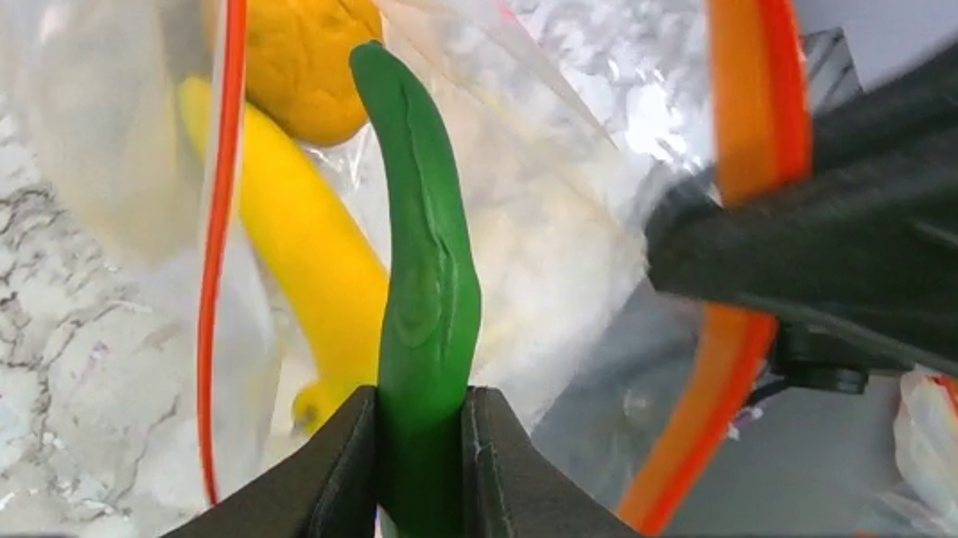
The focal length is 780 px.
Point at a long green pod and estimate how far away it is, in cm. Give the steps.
Location: (424, 260)
Endpoints: (377, 386), (466, 380)
Size in pixels = sqrt((466 - 377)**2 + (386 - 380)**2) = 89 px
True size ~ 1.6 cm
Distance = focal length * true size / size in pixels = 780 * 1.6 / 89 = 14.0 cm
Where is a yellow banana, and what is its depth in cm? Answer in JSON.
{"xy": [313, 251], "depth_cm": 26.5}
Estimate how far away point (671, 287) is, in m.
0.122
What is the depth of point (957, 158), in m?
0.102
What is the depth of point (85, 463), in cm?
28.3
